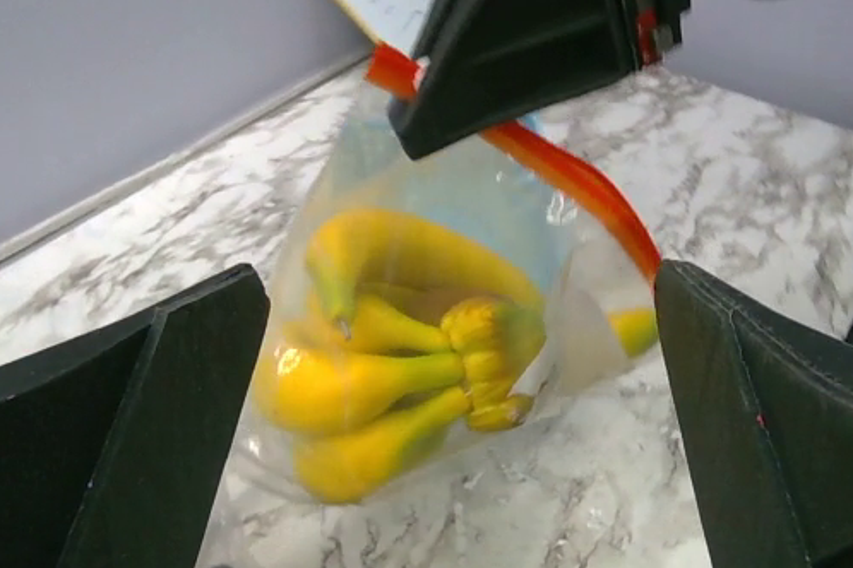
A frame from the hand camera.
Q1. How much more must the gripper move forward for its fingers to be level with the orange zipper strip @ (391, 72)? Use a full sentence.
A1. Depth-wise, along the approach, the orange zipper strip @ (391, 72) lies in front of the fingers by 10.1 cm.

Q2. Relative to where the hand is now, is the orange zipper strip @ (391, 72) left or right? Use a full sentence.
A2. To bring the tool in line with the orange zipper strip @ (391, 72), nudge it left.

